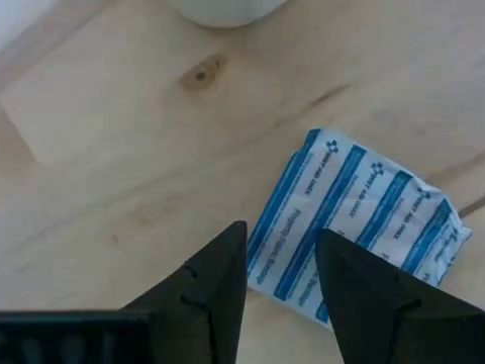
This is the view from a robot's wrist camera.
- Tell me if the blue-striped packet seen at (283, 243) is beyond 200 millimeters from the camera. Yes or no?
- no
- How far off is the point at (279, 67) from the blue-striped packet seen at (283, 243)? Give it in mm.
- 59 millimeters
- Between the point at (20, 112) and the point at (395, 234), what's the distance? Give it in mm.
- 140 millimeters
- Please tell me the depth of the point at (279, 67) as seen from the camera. Give it in mm.
- 108 millimeters
- Guess how far the point at (81, 278) is from the lens. Give it in mm.
- 129 millimeters
- Give me the depth of the point at (20, 112). Give it in mm.
- 122 millimeters
